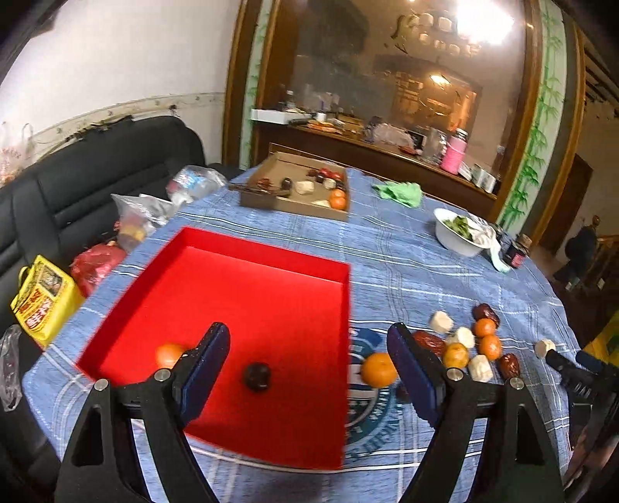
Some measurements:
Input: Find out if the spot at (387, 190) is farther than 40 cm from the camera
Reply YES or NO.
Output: YES.
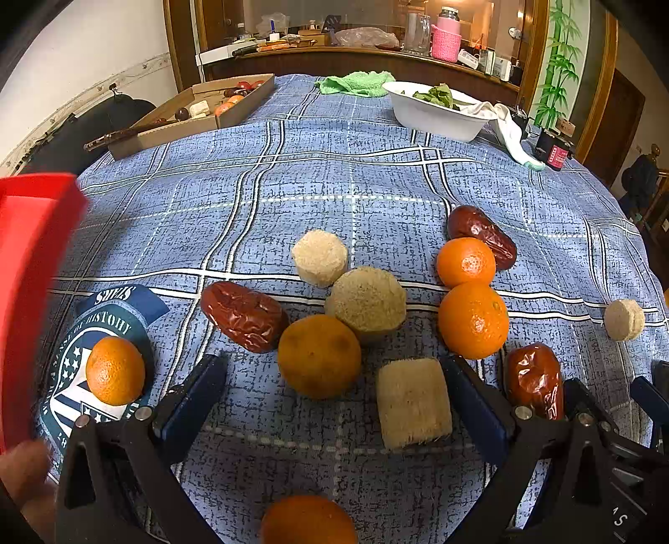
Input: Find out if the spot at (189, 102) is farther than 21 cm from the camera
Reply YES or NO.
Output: YES.
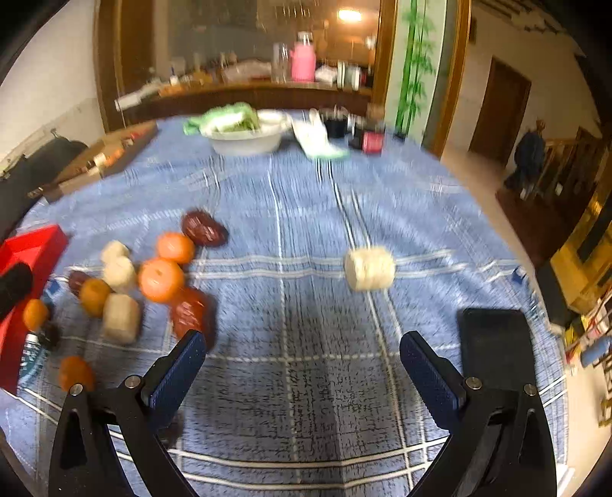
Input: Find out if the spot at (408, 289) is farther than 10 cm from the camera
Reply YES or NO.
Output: YES.
